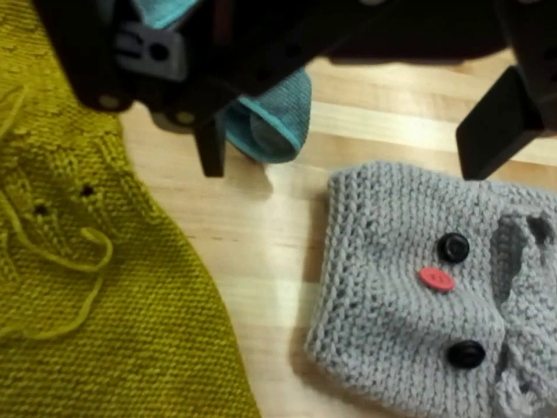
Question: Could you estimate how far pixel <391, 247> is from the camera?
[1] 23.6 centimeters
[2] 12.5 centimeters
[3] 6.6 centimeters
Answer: [1] 23.6 centimeters

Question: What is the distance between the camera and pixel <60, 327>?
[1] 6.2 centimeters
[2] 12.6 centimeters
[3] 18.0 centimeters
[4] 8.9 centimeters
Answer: [3] 18.0 centimeters

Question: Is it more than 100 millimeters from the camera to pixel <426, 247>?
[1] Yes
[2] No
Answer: [1] Yes

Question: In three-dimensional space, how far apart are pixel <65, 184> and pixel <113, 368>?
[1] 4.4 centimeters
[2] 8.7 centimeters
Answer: [2] 8.7 centimeters

